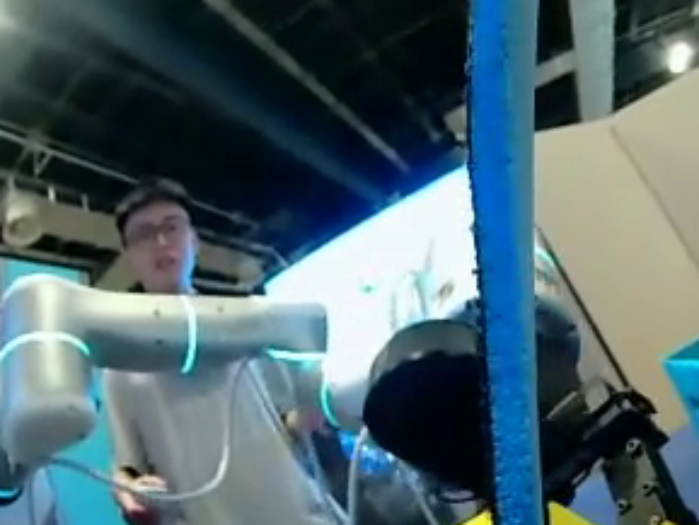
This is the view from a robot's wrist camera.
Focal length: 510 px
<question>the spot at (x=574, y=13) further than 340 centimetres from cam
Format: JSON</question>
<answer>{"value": true}</answer>
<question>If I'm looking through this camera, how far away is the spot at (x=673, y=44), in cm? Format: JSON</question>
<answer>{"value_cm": 468}</answer>
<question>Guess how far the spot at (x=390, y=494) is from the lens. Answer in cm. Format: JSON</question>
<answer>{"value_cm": 209}</answer>
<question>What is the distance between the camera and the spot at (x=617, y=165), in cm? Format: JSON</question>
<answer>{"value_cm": 204}</answer>
